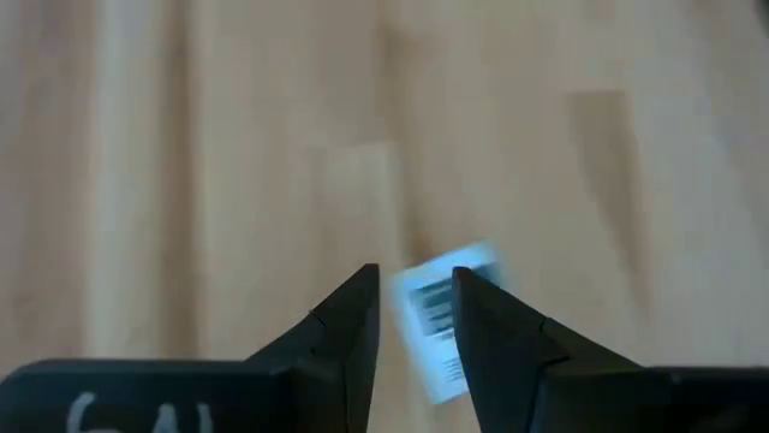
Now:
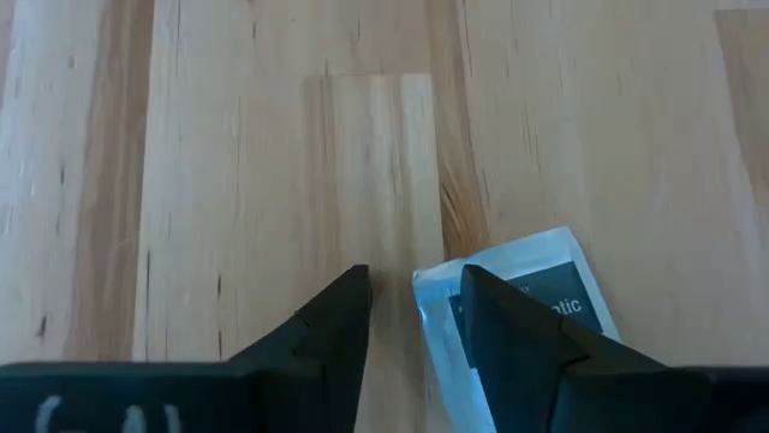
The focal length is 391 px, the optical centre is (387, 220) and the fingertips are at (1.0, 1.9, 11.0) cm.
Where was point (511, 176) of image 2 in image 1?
[447, 212]
